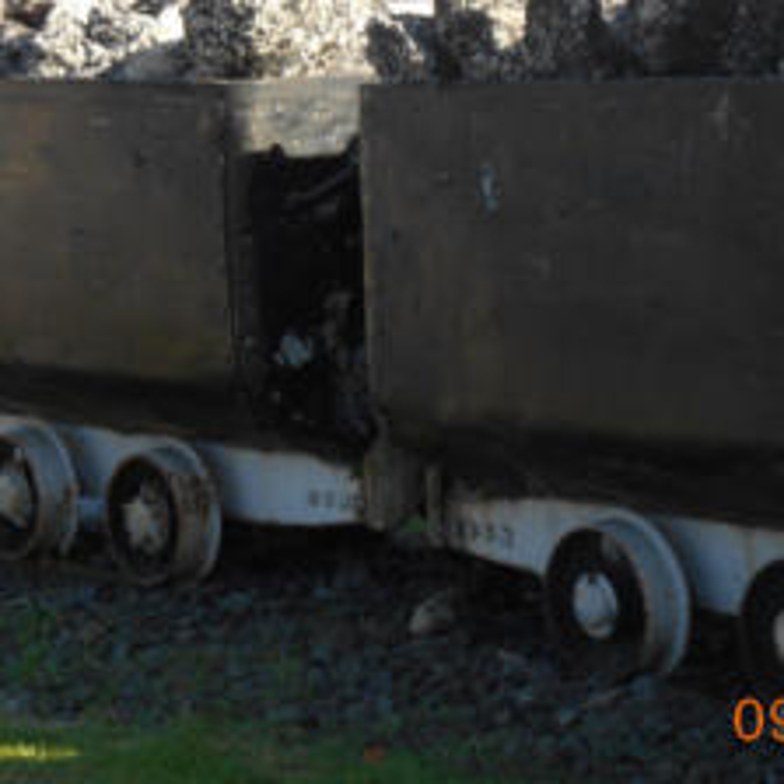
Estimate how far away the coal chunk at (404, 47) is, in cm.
659.8
